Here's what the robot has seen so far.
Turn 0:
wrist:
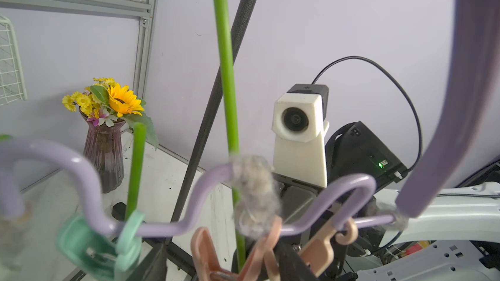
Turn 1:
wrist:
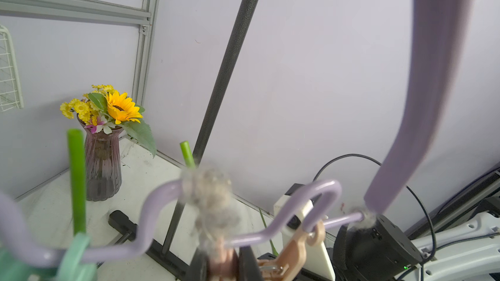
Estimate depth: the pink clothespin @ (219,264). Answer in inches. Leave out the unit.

3.2

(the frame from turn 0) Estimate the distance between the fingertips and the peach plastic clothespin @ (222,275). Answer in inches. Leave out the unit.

0.5

